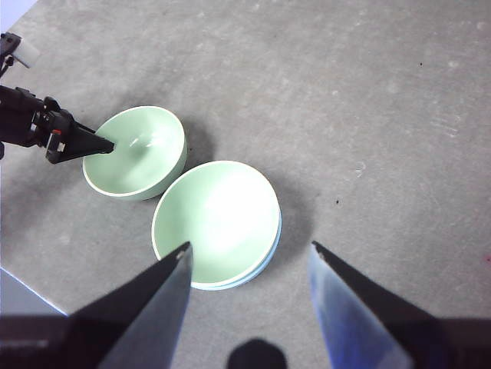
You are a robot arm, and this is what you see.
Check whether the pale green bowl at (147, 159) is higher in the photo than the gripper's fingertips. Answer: Yes.
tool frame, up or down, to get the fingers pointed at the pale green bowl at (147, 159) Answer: Move down.
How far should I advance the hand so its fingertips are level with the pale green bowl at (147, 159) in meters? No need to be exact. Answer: Something like 0.35 m.
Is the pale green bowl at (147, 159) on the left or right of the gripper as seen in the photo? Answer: I'm going with left.
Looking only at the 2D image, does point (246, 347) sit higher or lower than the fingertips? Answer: In the 2D image, point (246, 347) appears lower than the fingertips.
